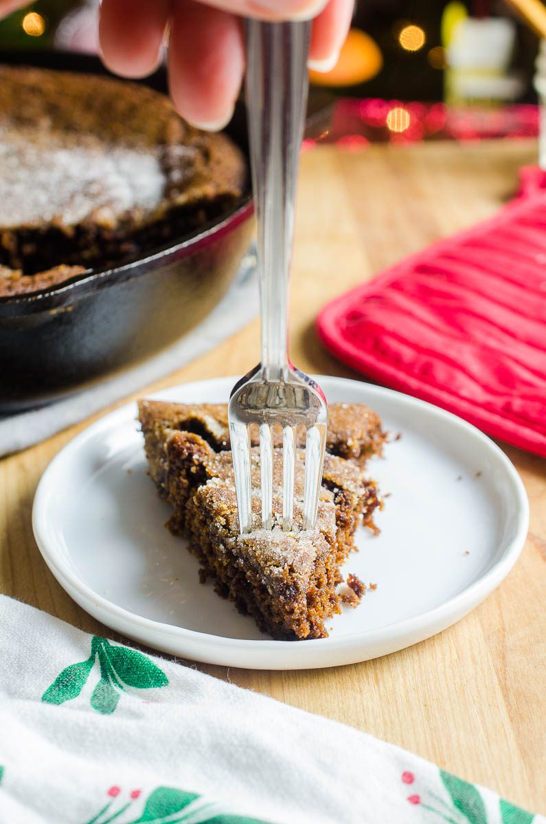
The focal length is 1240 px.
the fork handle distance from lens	13 in
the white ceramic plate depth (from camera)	16 in
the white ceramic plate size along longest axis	6 in
